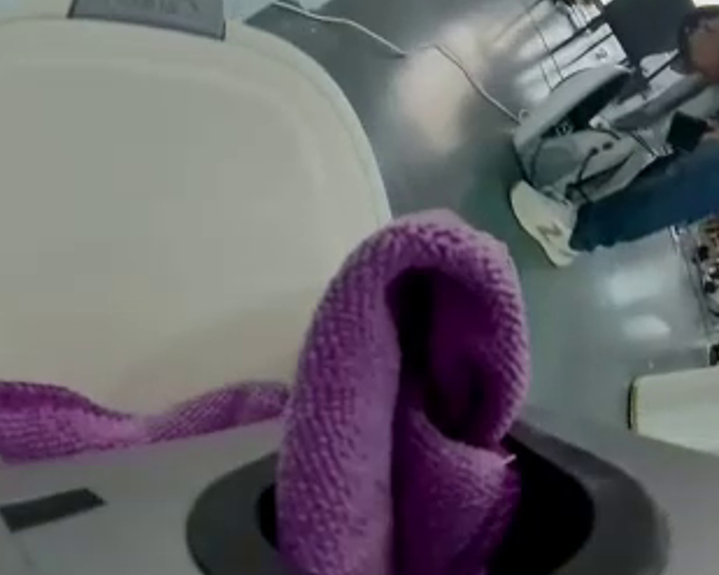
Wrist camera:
* **the point at x=440, y=161 depth (from camera):** 84 centimeters
* **the point at x=531, y=243 camera distance:** 97 centimeters
* **the point at x=529, y=252 observed depth:** 95 centimeters
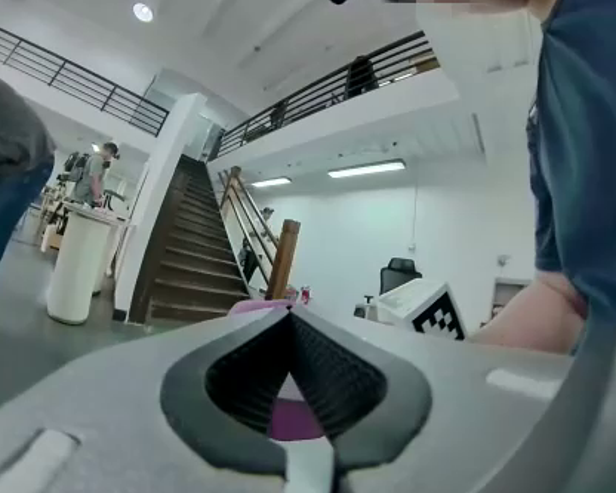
* **the point at x=160, y=218 depth (from camera):** 157 centimeters
* **the point at x=116, y=31 camera distance:** 280 centimeters
* **the point at x=162, y=65 observed depth:** 406 centimeters
